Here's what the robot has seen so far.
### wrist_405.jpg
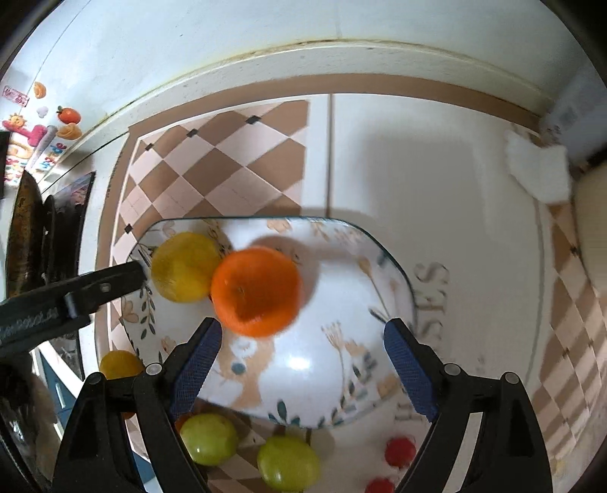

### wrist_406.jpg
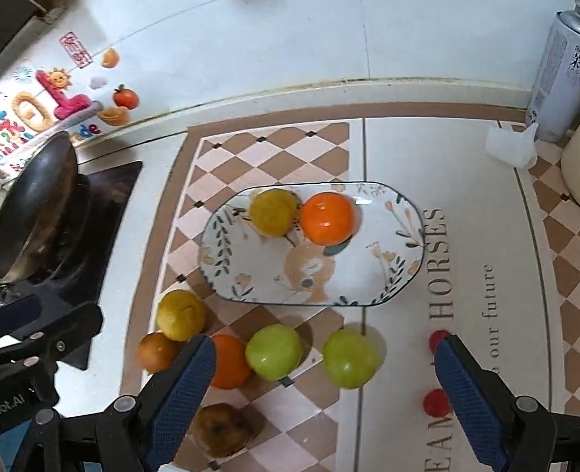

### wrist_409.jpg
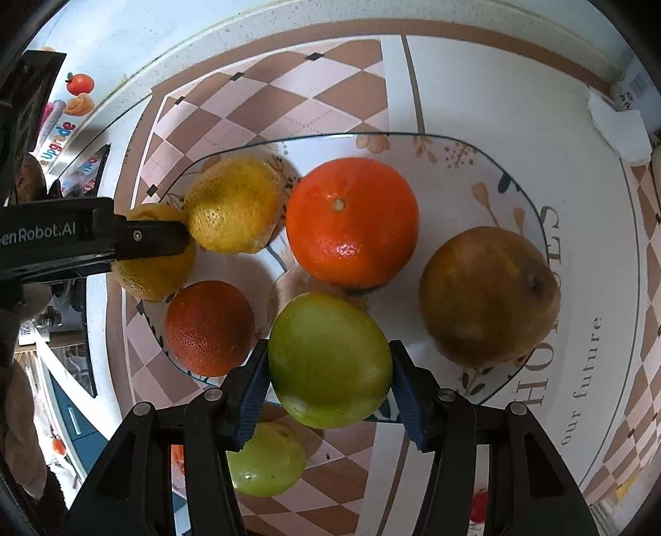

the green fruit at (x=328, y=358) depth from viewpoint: 8.8 centimetres
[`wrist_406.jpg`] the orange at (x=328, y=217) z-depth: 34.4 centimetres
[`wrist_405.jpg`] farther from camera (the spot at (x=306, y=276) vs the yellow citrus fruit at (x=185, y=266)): the spot at (x=306, y=276)
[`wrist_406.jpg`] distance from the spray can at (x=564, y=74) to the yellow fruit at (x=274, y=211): 44.2 centimetres
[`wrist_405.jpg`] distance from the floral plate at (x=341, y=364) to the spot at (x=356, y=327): 3.2 centimetres
